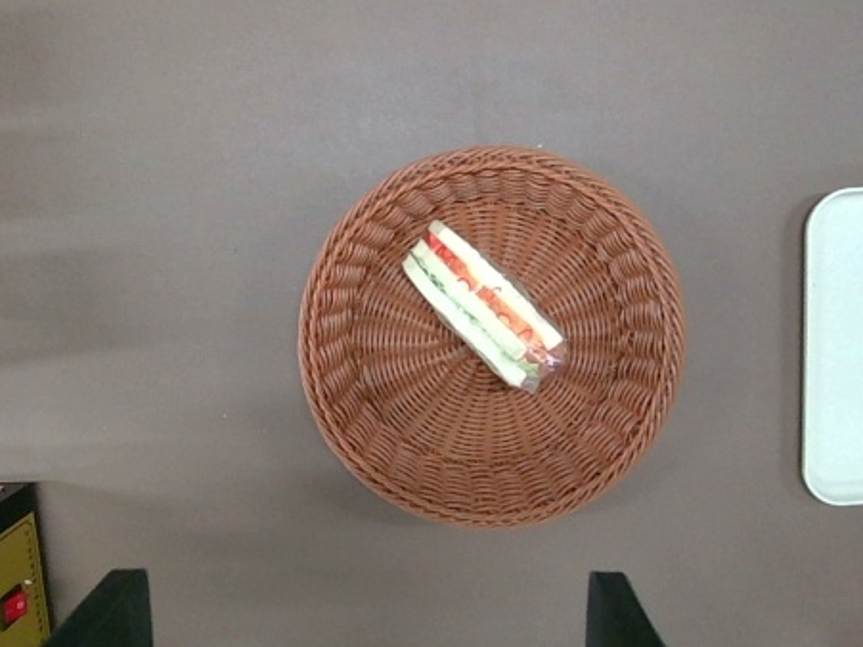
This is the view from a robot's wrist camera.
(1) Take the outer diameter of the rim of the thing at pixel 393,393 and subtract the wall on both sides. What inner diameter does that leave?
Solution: 27.5 cm
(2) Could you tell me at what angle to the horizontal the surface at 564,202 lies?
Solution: 62°
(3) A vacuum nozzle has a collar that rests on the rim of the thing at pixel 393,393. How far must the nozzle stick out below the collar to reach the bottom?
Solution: 4.7 cm
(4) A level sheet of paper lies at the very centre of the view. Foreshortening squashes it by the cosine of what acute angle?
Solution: 7°
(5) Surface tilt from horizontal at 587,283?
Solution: 2°
